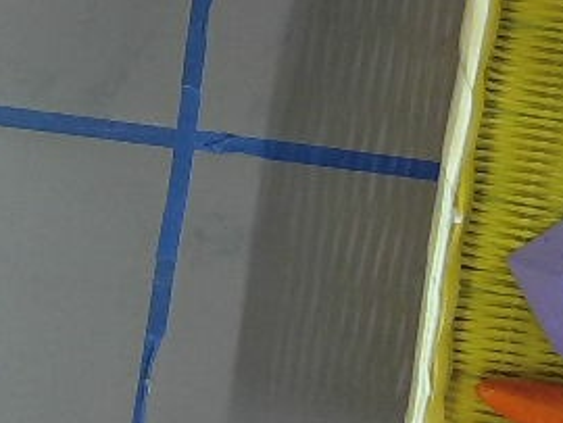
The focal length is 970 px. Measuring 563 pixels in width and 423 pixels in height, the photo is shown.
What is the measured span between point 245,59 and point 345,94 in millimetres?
54

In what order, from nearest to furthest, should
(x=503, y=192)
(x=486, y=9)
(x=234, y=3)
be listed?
(x=486, y=9)
(x=234, y=3)
(x=503, y=192)

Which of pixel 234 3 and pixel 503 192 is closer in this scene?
pixel 234 3

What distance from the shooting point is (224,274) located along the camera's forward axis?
499 mm

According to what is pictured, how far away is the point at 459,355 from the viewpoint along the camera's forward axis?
51.4cm

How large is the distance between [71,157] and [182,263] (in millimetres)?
78

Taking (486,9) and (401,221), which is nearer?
(486,9)

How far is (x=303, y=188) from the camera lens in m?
0.499

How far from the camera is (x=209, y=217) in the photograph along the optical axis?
1.615ft

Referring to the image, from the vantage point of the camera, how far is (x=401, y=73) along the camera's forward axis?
49.8 centimetres

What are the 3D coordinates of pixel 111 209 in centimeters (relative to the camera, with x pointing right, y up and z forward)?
(-8.5, 0.1, 48.2)

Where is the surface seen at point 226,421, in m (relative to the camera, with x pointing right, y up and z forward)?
(-0.029, -0.108, 0.512)

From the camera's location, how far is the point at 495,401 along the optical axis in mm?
504

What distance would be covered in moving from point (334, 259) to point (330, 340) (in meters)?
0.043

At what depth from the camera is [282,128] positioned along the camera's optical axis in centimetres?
49.2

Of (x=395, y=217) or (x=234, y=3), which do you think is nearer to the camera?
(x=234, y=3)

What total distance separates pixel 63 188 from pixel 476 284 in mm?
212

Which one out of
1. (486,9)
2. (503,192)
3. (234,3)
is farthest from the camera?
(503,192)

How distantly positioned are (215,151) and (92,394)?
0.140 meters

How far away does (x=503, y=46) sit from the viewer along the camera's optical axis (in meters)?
0.498

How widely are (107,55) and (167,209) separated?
8.3 cm

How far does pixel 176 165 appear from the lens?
1.590ft

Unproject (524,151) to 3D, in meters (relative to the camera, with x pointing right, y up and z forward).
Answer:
(0.120, 0.031, 0.508)
